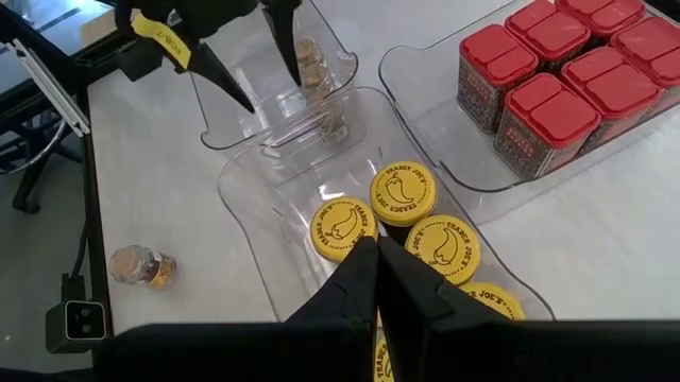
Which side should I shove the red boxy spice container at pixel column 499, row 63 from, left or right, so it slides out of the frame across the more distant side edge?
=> Right
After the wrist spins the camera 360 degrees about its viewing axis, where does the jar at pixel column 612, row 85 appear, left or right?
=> Right
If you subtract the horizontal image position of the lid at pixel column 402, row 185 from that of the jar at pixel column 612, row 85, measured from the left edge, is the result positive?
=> Yes
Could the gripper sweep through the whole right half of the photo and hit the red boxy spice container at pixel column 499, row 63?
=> Yes
